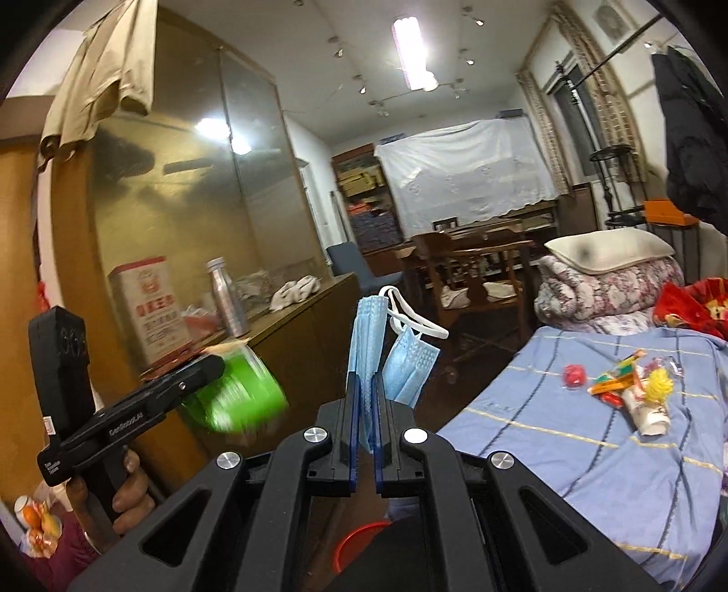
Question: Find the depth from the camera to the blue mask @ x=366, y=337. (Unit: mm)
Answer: Its depth is about 130 mm.

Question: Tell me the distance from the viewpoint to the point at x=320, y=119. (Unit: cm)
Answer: 264.0 cm.

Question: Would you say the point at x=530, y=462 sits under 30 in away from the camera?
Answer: Yes

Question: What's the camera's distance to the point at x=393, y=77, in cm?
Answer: Estimated at 204.1 cm.

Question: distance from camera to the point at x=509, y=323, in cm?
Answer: Looks like 195.7 cm.

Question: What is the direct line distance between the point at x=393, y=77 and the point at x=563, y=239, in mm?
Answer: Somewhere around 2255 mm.

